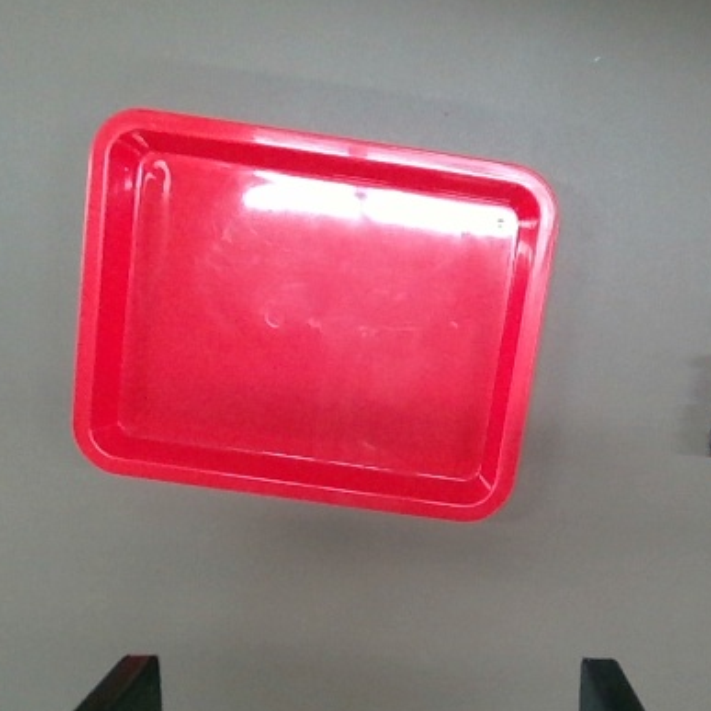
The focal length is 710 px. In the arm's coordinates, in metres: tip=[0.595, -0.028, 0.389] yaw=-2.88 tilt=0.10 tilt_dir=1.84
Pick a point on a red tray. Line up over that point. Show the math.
Red tray: pixel (311, 309)
Where the gripper would land: (403, 388)
Error right in the image ~ -0.069 m
Error up in the image ~ 0.062 m
Image right, in the arm's axes = (cos(yaw), sin(yaw)) = (cos(-2.88), sin(-2.88)) = (-0.966, -0.259)
Image up, in the arm's axes = (-sin(yaw), cos(yaw)) = (0.259, -0.966)
Move = error right * image right + error up * image up = -0.069 * (-0.966, -0.259) + 0.062 * (0.259, -0.966) = (0.083, -0.042) m
Target = tip + move = (0.595, -0.028) + (0.083, -0.042) = (0.678, -0.070) m
Distance to move = sqrt(0.083**2 + (-0.042)**2) = 0.093 m
Already lined up (within 0.02 m)? 0.093 >= 0.02, so no
